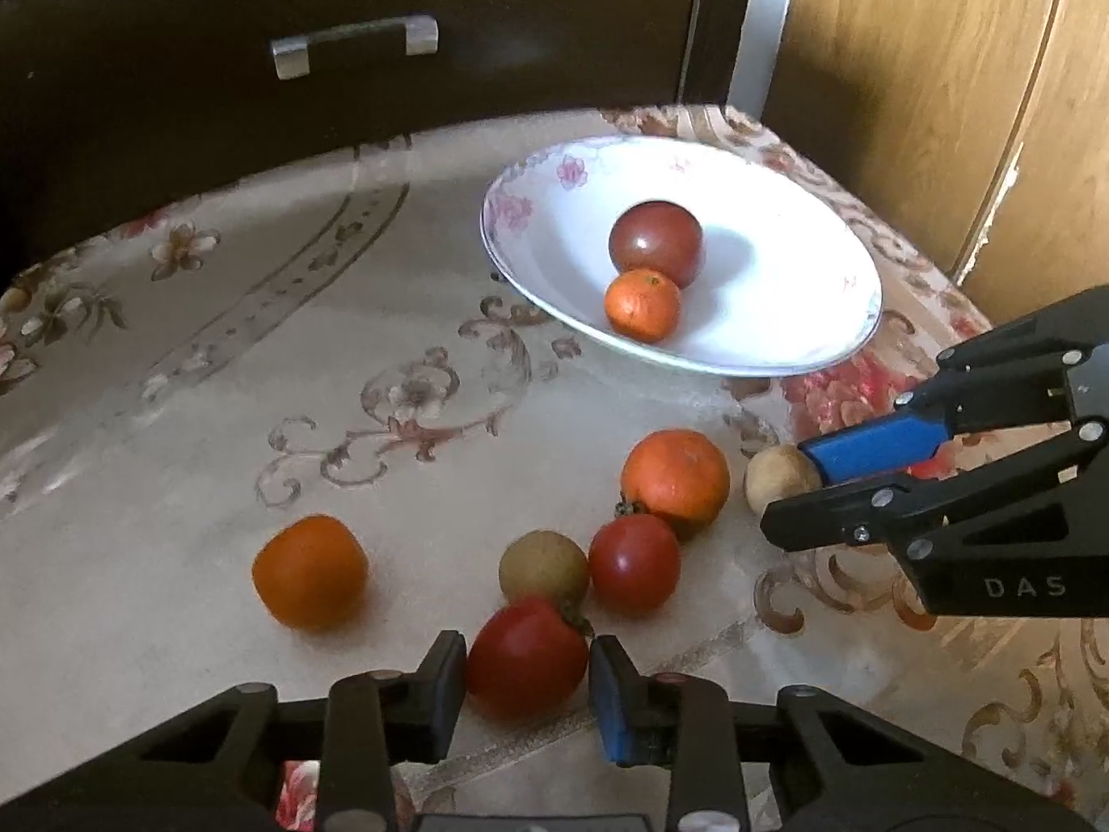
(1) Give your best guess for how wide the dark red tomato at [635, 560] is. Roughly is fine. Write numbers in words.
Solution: Three centimetres
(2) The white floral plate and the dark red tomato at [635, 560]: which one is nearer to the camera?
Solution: The dark red tomato
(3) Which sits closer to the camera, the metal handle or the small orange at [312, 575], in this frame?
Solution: The small orange
